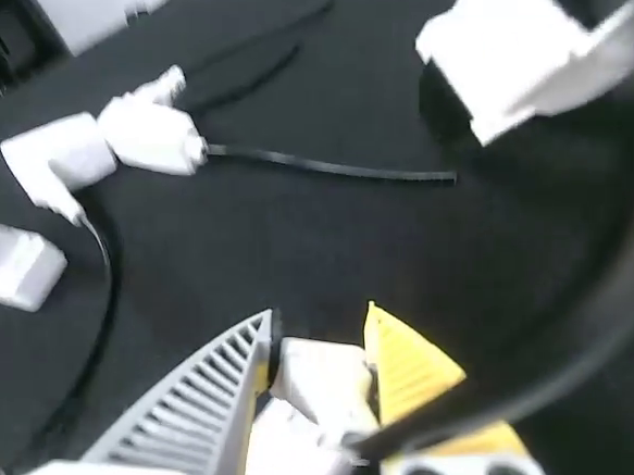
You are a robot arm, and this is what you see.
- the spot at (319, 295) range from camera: 0.21 meters
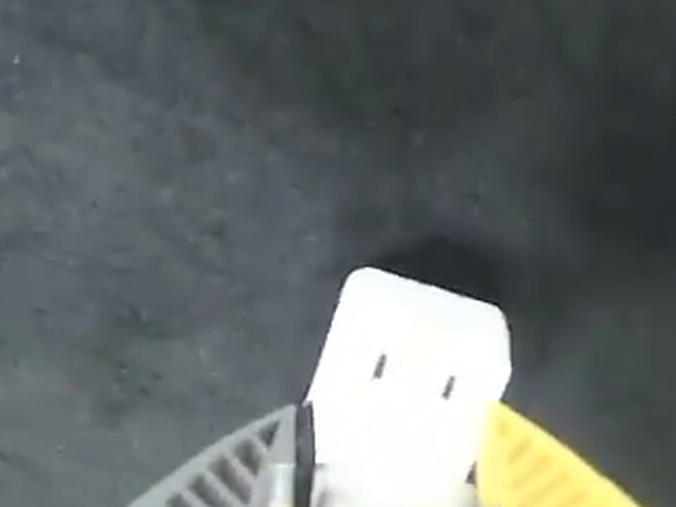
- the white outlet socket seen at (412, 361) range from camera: 0.14 meters
